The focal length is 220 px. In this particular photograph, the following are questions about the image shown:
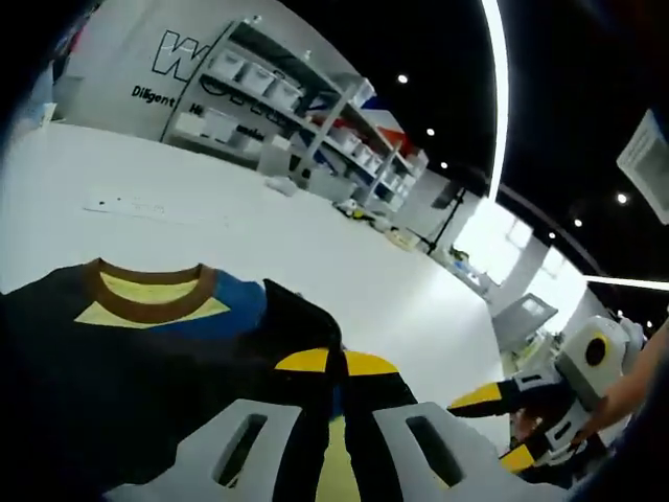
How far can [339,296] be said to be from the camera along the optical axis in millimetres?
335

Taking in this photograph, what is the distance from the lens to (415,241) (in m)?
1.649

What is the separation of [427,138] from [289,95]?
3.749 meters

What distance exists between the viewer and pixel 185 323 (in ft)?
0.457

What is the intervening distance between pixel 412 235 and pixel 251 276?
5.272 feet

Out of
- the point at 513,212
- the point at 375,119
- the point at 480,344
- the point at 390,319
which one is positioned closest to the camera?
the point at 390,319

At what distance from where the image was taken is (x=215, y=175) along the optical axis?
0.553 m

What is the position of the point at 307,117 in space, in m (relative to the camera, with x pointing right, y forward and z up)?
(-0.341, 2.131, 1.466)

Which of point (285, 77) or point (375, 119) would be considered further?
point (375, 119)

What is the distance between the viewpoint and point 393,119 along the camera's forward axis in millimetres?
3805

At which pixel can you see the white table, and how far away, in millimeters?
[261, 230], 395 millimeters

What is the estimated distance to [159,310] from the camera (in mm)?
130

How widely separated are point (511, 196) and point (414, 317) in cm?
521.0

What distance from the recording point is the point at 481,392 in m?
0.117

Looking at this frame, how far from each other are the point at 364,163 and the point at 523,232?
4444 mm

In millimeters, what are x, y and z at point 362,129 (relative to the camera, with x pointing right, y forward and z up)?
(366, 3078, 1880)

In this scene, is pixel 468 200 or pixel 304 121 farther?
pixel 468 200

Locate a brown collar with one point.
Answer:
(146, 315)

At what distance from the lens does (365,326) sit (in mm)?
295
